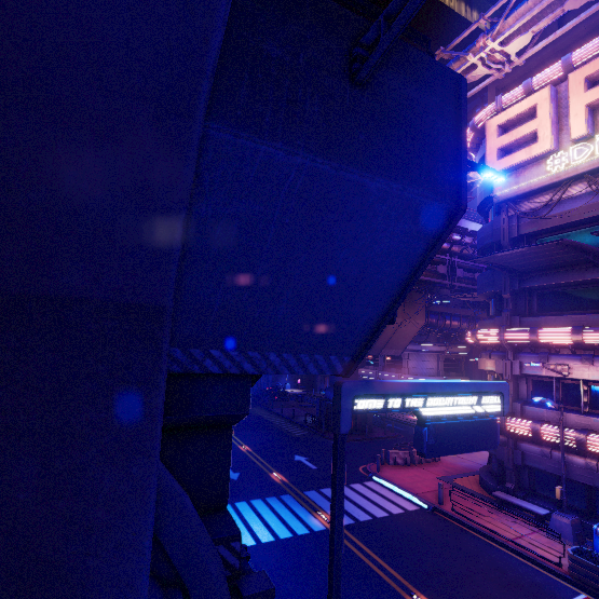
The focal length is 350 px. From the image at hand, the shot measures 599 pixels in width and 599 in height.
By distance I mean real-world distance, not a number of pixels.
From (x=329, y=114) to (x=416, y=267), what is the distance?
3.49 meters

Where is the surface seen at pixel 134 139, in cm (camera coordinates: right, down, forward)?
(-165, -159, 343)

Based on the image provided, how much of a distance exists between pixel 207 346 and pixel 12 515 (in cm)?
393

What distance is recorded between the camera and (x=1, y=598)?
324cm

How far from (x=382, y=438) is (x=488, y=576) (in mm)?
19144

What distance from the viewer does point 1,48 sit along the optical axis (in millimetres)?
2764

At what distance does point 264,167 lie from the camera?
16.4 ft

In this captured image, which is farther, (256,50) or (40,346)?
(256,50)

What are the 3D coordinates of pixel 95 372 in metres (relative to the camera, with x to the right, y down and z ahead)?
(-2.31, 0.83, 3.81)

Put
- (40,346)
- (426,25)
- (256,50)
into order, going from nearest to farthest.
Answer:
(40,346), (256,50), (426,25)

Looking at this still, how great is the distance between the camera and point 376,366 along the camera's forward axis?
183 ft

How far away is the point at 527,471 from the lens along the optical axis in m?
18.6

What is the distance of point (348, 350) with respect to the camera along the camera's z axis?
27.8ft

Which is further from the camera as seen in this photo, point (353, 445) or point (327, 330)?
point (353, 445)

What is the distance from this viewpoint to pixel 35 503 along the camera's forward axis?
3.44 m

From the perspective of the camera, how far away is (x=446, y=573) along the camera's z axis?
502 inches

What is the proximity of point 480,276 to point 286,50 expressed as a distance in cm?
2095

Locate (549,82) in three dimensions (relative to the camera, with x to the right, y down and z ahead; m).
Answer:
(13.19, -11.43, 19.00)

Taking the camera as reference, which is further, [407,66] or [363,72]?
[407,66]

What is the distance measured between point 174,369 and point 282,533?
11707 millimetres

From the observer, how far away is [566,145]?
1744 cm

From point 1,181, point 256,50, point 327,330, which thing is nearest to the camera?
point 1,181

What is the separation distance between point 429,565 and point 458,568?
1.07m
